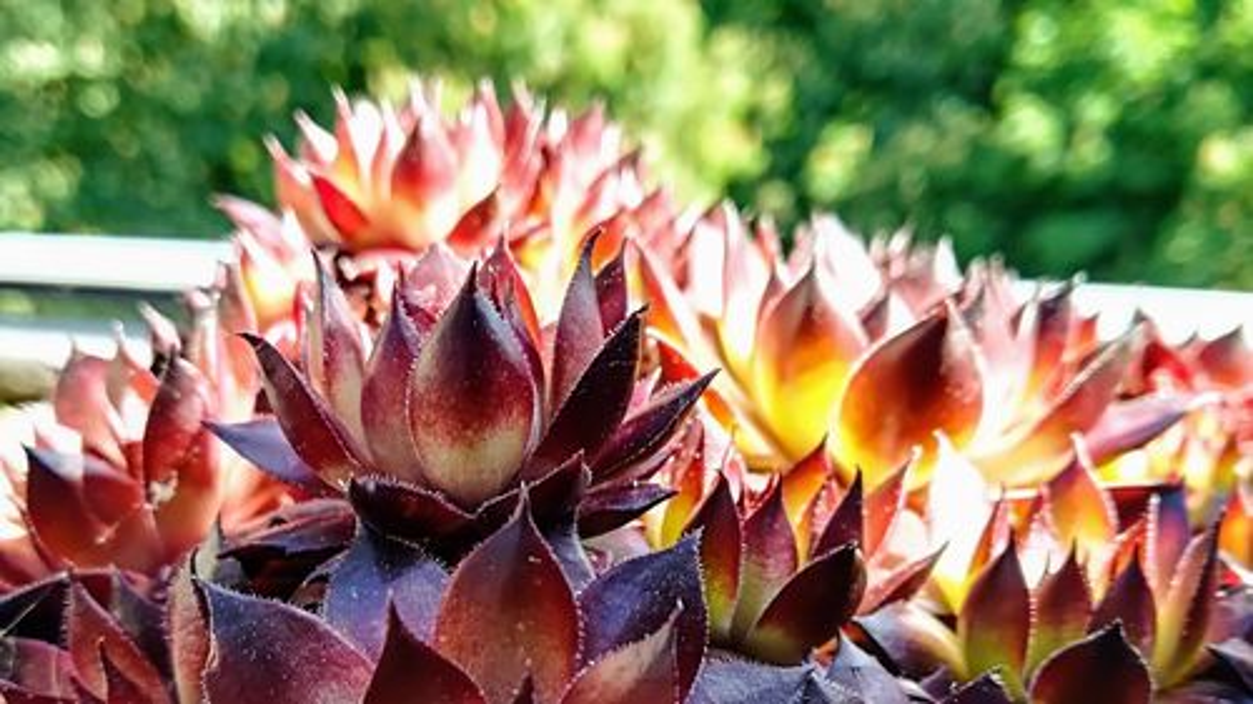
the succulent rosette at pixel 890,354 depth estimate: 32.3 cm
straight-line distance the red leaf at pixel 472,402 to the succulent rosette at pixel 890,354: 7.3 cm
pixel 1246,399 observed depth: 37.4 cm
estimated depth of the dark red leaf at pixel 512,615: 24.7 cm
nearer of pixel 968,434 and pixel 484,497: pixel 484,497
pixel 1209,482-the red leaf at pixel 472,402 closer to camera: the red leaf at pixel 472,402
